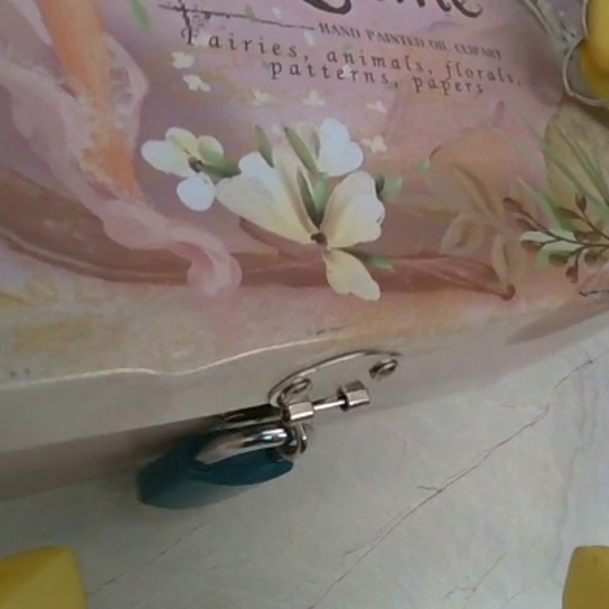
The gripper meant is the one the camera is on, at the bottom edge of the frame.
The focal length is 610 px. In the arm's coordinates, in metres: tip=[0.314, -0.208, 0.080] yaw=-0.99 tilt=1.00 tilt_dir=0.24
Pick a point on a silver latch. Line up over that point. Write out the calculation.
Silver latch: at (277, 426)
Spot straight below the gripper: (203, 606)
Error right in the image ≈ -0.007 m (measured in the arm's xy plane; from this camera angle, the point appears right of the landing spot)
Error up in the image ≈ 0.024 m
Image right, in the arm's axes = (cos(yaw), sin(yaw)) = (cos(-0.99), sin(-0.99)) = (0.549, -0.836)
Image up, in the arm's axes = (-sin(yaw), cos(yaw)) = (0.836, 0.549)
Move = error right · image right + error up · image up = -0.007 · (0.549, -0.836) + 0.024 · (0.836, 0.549) = (0.016, 0.019) m
Target = tip + move = (0.314, -0.208) + (0.016, 0.019) = (0.330, -0.189) m
Length of the move = √(0.016² + 0.019²) = 0.025 m
Lined up already (within 0.02 m)? 0.025 ≥ 0.02, so no
